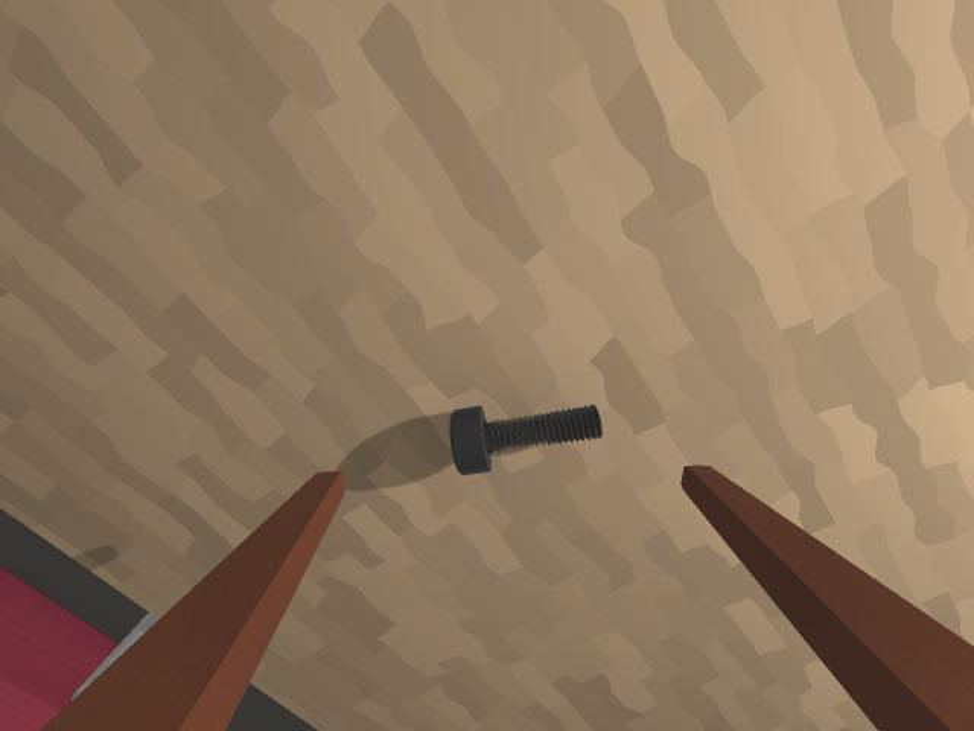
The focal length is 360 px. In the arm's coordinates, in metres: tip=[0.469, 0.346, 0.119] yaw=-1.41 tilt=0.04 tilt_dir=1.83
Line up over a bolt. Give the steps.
Bolt: pixel (515, 433)
Spot straight below the gripper: (502, 349)
Gap right in the picture: about 0.008 m
Gap up in the picture: about -0.041 m
Picture right, in the arm's axes = (cos(yaw), sin(yaw)) = (cos(-1.41), sin(-1.41)) = (0.160, -0.987)
Picture up, in the arm's axes = (-sin(yaw), cos(yaw)) = (0.987, 0.160)
Move = gap right * picture right + gap up * picture up = 0.008 * (0.160, -0.987) + (-0.041) * (0.987, 0.160) = (-0.039, -0.014) m
New position = tip + move = (0.469, 0.346) + (-0.039, -0.014) = (0.430, 0.332) m
Distance to move = sqrt((-0.039)^2 + (-0.014)^2) = 0.041 m
Lined up already (within 0.02 m)? 0.041 >= 0.02, so no
